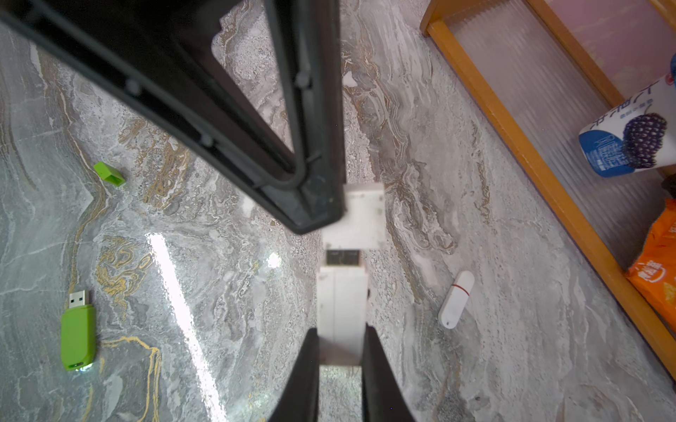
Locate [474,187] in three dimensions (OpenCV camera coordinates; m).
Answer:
(0.160, -0.021, 0.278)

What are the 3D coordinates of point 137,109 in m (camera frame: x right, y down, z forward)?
(-0.041, -0.019, 0.049)

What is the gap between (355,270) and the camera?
3.11 inches

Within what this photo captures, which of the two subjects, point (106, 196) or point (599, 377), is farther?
point (599, 377)

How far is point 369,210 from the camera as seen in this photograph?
6.3 cm

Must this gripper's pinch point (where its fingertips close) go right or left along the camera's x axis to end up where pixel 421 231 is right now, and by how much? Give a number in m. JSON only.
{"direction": "right", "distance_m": 0.090}

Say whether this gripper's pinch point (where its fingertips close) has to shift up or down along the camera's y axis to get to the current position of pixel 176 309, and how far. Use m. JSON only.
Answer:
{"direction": "down", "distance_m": 0.034}

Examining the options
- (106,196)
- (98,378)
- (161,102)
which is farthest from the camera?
(106,196)

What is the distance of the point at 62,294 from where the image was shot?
20.2 centimetres

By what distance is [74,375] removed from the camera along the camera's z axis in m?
0.190

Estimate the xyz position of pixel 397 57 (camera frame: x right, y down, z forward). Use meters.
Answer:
(0.076, -0.180, 0.306)

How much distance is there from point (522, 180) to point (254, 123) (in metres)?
0.333

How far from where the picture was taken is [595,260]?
253mm

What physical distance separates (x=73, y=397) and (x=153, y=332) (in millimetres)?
66

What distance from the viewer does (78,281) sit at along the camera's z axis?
0.672 feet

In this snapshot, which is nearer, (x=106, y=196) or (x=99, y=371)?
(x=99, y=371)

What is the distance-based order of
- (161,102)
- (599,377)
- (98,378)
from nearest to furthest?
(161,102) → (98,378) → (599,377)

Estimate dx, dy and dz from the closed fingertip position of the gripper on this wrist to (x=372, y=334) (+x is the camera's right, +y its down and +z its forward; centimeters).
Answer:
(1.2, -0.7, -0.7)

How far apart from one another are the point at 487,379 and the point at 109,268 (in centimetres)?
36.6

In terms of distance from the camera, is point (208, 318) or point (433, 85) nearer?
point (208, 318)

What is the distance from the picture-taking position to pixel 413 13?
327 mm

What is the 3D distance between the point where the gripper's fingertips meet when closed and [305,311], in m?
0.139

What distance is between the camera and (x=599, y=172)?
0.279 metres

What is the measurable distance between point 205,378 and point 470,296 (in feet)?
0.855

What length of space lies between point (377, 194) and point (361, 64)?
0.939 feet

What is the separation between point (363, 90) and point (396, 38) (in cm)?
9.2

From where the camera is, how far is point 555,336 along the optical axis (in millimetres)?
250
